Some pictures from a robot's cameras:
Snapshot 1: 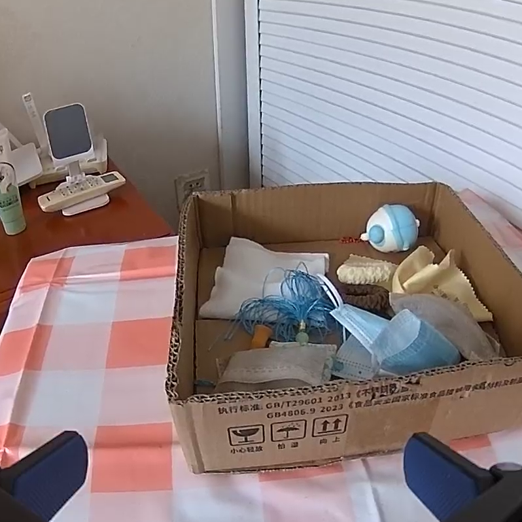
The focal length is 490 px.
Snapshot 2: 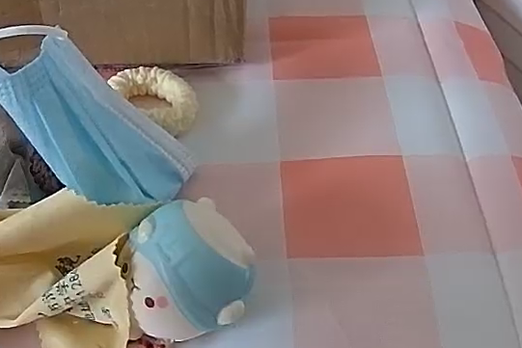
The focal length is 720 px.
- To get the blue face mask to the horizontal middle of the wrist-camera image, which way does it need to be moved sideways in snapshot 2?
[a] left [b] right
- [b]
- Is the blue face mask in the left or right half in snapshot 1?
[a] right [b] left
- [a]
